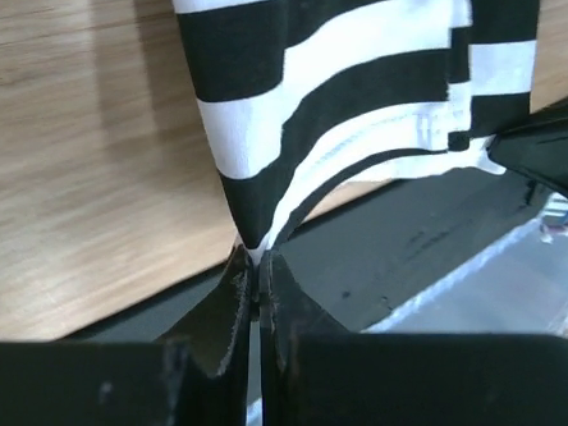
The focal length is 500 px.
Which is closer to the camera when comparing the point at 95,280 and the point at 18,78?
the point at 18,78

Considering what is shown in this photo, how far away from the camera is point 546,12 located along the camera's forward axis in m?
0.252

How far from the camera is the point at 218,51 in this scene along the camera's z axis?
0.115m

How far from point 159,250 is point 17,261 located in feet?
0.154

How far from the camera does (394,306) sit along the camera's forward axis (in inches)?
13.10

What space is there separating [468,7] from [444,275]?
227 mm

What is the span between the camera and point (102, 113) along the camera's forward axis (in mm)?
133

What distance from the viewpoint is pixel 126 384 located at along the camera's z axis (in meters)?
0.031

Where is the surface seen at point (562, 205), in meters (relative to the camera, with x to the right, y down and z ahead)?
(0.237, -0.007, 0.433)

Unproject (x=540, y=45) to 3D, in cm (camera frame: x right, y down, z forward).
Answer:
(13.8, -9.0, 26.8)

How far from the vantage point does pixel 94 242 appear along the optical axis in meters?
0.155

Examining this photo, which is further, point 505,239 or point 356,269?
point 505,239

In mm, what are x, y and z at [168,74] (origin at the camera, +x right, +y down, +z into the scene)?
(-33, -39, 139)

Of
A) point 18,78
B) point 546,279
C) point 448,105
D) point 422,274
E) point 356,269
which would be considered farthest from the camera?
point 546,279

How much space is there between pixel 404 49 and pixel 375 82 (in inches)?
0.59

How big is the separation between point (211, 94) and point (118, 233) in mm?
64

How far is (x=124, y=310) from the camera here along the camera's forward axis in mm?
181

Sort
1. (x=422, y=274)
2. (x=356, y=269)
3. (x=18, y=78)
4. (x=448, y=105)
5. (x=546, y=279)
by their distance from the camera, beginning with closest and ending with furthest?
(x=18, y=78) < (x=448, y=105) < (x=356, y=269) < (x=422, y=274) < (x=546, y=279)

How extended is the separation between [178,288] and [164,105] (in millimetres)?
77

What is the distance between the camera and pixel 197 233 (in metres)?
0.182

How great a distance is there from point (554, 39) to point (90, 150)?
0.256m

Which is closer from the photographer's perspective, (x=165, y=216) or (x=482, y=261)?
(x=165, y=216)

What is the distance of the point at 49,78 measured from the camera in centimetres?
11.9
